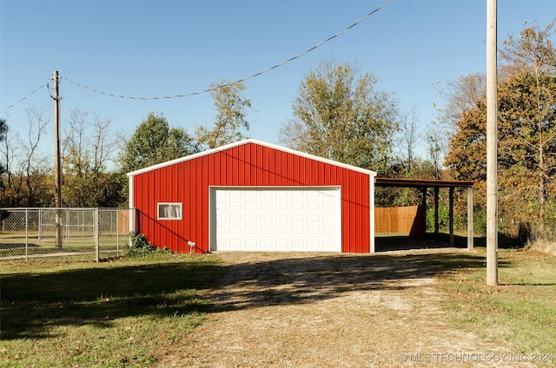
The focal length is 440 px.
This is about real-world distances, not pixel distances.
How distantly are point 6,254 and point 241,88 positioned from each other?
29.3 m

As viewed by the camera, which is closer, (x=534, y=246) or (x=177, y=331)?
(x=177, y=331)

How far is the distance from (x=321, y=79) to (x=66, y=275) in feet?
103

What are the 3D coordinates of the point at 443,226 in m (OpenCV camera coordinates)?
(11.58, 2.95, 30.73)

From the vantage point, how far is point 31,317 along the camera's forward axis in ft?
24.2

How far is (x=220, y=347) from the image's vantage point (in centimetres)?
577

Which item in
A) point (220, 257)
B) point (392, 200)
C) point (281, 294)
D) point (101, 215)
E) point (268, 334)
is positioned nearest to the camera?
point (268, 334)

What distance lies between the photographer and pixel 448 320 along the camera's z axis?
7000 millimetres

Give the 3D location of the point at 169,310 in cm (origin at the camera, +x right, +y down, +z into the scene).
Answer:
(-194, 226, 787)

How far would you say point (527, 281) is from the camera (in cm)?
1077

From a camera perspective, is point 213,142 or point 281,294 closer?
point 281,294

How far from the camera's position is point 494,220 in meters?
10.1

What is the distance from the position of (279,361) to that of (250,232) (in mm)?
12778

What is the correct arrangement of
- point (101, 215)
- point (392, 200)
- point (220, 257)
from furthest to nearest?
point (392, 200) > point (101, 215) > point (220, 257)

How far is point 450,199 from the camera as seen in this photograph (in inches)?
812

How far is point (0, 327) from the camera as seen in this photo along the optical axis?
6684mm

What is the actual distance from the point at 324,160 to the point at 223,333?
40.2 ft

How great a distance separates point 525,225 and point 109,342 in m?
19.4

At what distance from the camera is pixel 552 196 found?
19828 mm

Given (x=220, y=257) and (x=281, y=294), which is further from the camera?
(x=220, y=257)

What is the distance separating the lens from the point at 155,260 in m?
15.7

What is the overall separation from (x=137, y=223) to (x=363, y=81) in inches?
1098

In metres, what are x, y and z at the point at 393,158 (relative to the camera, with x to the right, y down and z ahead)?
(10.88, -2.41, 41.22)
